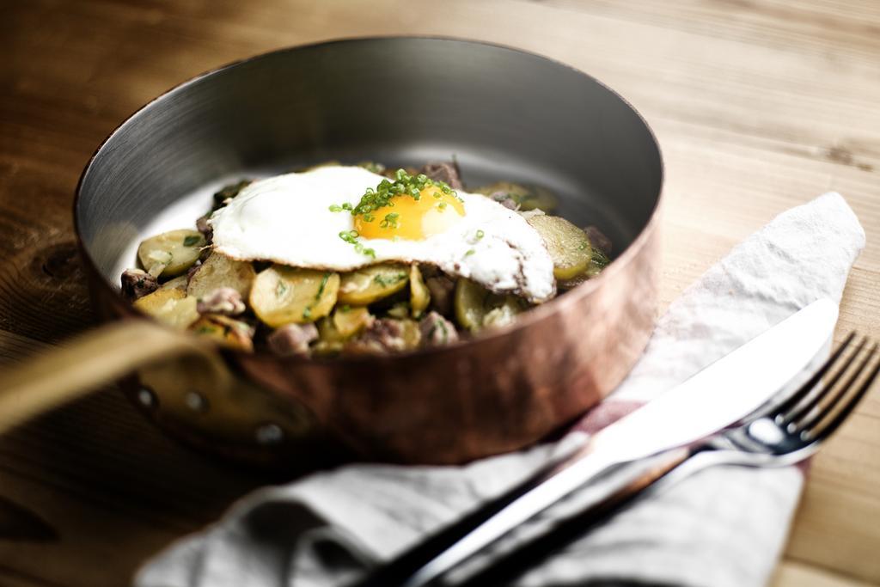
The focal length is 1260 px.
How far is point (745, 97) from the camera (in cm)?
56.1
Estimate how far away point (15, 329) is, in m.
0.45
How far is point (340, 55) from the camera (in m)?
0.51
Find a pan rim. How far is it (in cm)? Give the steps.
Position in the image: (402, 356)
Edges: (76, 206), (657, 219)
Size in the image = sqrt((657 - 76)**2 + (219 - 206)**2) = 581 px
Physical size ~ 16.7 cm
Distance = focal length * physical size / size in the image = 1260 * 16.7 / 581 = 36.2 cm
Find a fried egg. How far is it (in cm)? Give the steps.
Position in the image: (382, 232)
Edges: (216, 211), (549, 256)
Size in the image = sqrt((549 - 216)**2 + (256 - 211)**2) = 336 px
Physical size ~ 11.5 cm
Distance = focal length * physical size / size in the image = 1260 * 11.5 / 336 = 43.1 cm
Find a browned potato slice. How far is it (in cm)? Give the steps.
Position in the image: (293, 295)
Edges: (250, 299), (338, 290)
Size in the image = sqrt((338 - 250)**2 + (299 - 290)**2) = 88 px
Physical size ~ 2.9 cm
Distance = focal length * physical size / size in the image = 1260 * 2.9 / 88 = 41.5 cm
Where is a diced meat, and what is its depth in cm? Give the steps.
Position in the image: (379, 338)
Edges: (345, 347), (403, 331)
Size in the image = sqrt((403 - 345)**2 + (347 - 331)**2) = 60 px
Physical size ~ 1.9 cm
Distance = focal length * physical size / size in the image = 1260 * 1.9 / 60 = 39.9 cm
